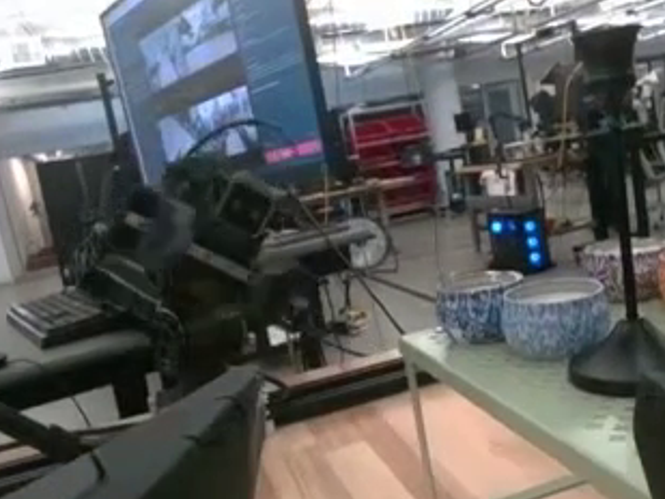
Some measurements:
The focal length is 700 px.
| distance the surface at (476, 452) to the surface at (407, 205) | 5514 mm |
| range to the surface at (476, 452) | 614 mm |
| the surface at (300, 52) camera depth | 1017 mm |
